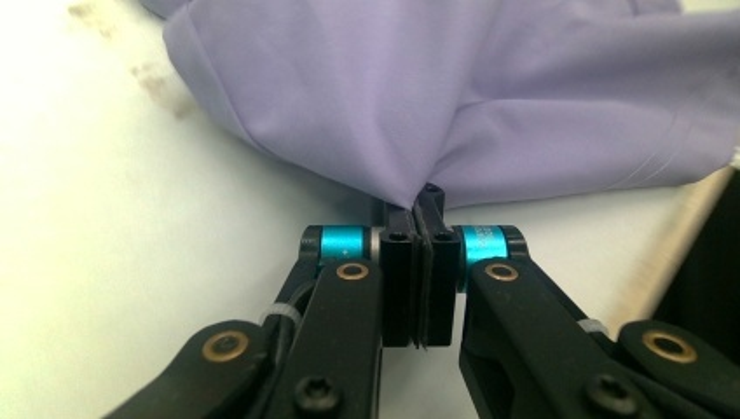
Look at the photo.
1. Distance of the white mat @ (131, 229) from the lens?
4.3 in
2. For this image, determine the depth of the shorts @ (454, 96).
3.8 in
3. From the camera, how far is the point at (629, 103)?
5.4 in
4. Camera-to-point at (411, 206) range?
3.8 in
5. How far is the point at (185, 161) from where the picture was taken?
4.8 in
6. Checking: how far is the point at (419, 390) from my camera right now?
3.9 in
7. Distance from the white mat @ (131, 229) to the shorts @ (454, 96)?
3.9 in
